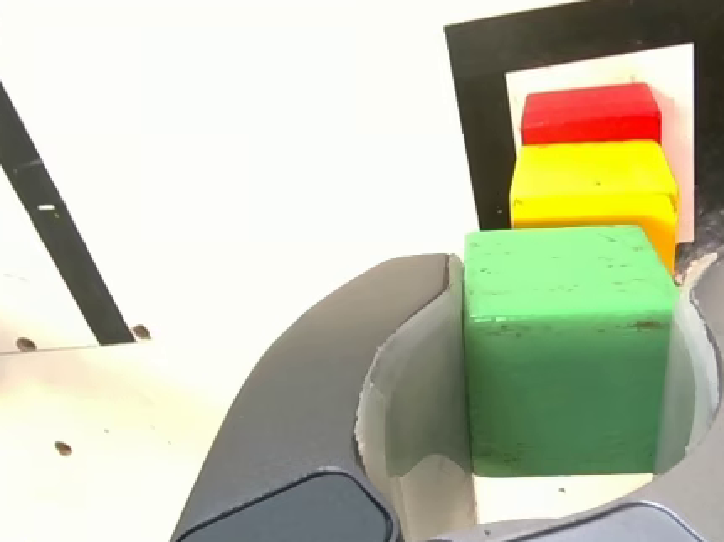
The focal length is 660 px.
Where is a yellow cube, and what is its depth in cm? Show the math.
Position in the image: (566, 183)
Endpoints: (510, 198), (678, 208)
Apparent span = sqrt((678 - 510)^2 + (208 - 198)^2) = 168 px
Actual span ≈ 3.9 cm
Distance from the camera = focal length * actual span / apparent span = 660 * 3.9 / 168 = 15.3 cm
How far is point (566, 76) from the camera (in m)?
0.220
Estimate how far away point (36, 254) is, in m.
0.286
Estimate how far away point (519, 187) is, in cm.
16.4
